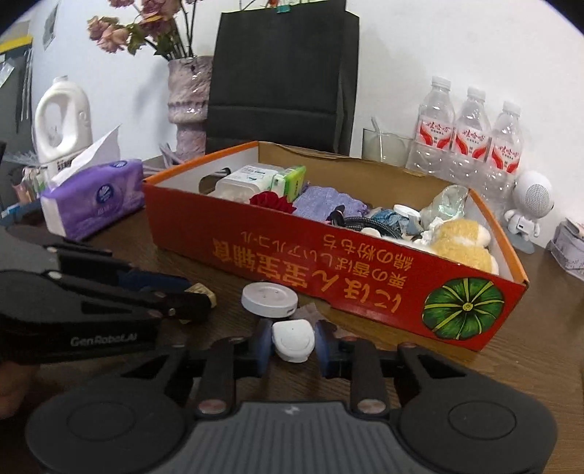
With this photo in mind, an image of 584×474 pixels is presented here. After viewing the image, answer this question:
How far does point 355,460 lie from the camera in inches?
1.55

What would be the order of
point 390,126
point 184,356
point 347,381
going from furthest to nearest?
point 390,126, point 347,381, point 184,356

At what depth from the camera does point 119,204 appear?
11.48 inches

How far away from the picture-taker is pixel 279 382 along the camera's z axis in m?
0.15

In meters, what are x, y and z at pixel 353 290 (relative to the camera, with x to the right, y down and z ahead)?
(0.042, 0.019, 0.185)

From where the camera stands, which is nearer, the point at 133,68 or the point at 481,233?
the point at 481,233

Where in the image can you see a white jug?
(64, 117)

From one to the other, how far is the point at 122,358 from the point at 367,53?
541 millimetres

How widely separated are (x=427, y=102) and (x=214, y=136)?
380 mm

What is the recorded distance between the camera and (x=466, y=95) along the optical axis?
0.32 metres

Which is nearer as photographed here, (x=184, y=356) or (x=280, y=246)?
(x=184, y=356)

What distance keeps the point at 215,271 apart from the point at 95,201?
0.616 feet

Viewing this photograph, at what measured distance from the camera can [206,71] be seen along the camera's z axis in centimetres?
42.0

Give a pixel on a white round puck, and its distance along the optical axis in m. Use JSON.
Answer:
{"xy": [269, 297], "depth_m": 0.191}

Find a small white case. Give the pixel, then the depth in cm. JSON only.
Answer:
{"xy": [292, 339], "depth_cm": 16.0}

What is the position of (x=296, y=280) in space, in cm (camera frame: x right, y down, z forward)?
(0.3, 1.3, 20.1)

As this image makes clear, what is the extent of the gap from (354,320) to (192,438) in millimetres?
165

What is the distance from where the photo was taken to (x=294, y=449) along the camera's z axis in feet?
0.14

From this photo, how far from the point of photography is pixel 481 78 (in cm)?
28.8

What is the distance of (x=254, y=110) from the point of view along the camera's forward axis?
0.40 meters
